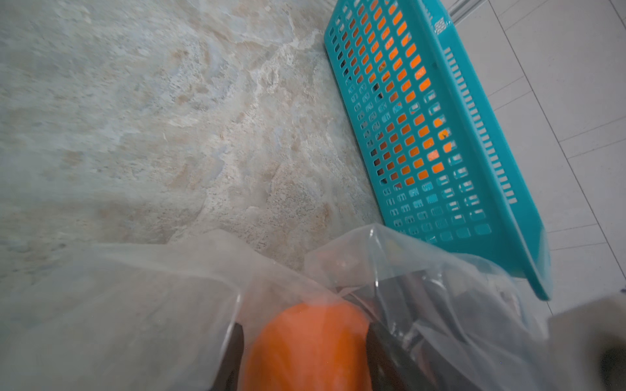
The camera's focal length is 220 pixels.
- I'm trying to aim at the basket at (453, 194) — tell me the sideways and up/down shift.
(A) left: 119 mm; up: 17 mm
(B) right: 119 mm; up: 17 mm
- (B) right: 119 mm; up: 17 mm
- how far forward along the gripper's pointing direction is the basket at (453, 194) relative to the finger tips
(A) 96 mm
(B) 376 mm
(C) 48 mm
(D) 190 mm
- (A) 96 mm
